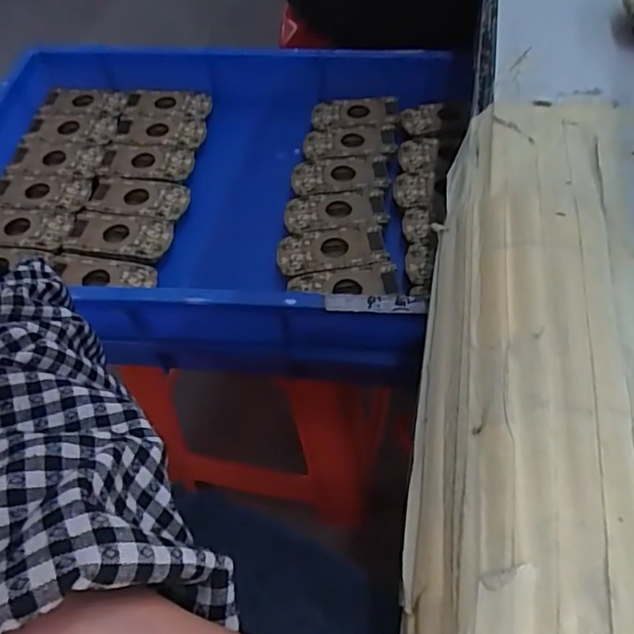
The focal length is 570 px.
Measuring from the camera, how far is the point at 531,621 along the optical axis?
0.154 metres

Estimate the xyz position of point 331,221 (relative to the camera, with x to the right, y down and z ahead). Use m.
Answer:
(0.013, -0.090, 0.541)

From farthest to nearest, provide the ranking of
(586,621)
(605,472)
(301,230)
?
(301,230)
(605,472)
(586,621)

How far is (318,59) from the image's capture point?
0.618m

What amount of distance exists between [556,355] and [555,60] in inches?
7.75

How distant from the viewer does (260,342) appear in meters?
0.484

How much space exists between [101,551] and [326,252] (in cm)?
41.0

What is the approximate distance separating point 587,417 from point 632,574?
47mm

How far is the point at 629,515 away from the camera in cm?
16.8

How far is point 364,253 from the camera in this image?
1.669ft

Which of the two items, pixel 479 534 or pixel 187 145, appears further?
pixel 187 145

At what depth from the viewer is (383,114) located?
62.7 cm

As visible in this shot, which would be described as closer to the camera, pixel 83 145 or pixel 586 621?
pixel 586 621

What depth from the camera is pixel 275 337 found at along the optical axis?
0.476m

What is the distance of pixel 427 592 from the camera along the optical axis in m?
0.172

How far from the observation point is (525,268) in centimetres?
22.4

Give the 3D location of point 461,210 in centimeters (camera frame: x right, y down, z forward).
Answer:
(6.7, -4.9, 26.4)

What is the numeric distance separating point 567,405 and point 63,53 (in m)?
0.679

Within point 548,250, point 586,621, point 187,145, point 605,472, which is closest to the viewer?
point 586,621

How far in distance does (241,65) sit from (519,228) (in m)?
0.498

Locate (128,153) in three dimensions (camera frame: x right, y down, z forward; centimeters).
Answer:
(-20.2, -17.5, 61.1)

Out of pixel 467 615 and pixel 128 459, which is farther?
pixel 128 459

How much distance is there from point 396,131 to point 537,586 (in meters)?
0.527
